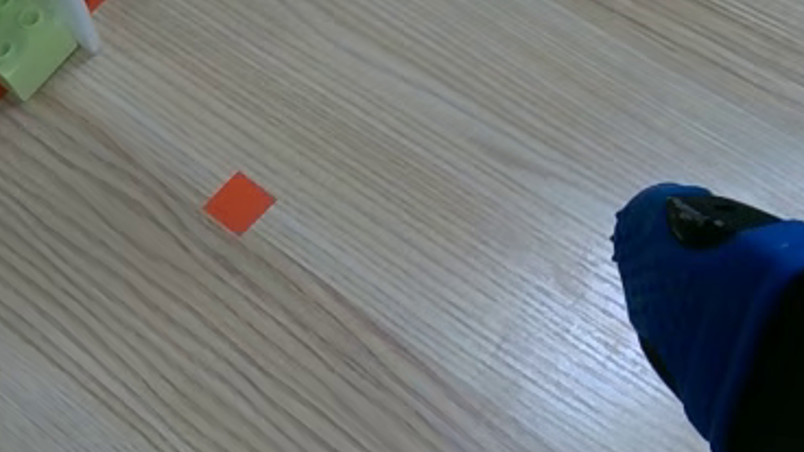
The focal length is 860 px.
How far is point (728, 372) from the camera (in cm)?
9.3
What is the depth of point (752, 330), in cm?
8.8
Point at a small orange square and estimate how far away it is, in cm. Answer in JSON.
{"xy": [239, 201], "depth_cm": 33.0}
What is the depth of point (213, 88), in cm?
35.1
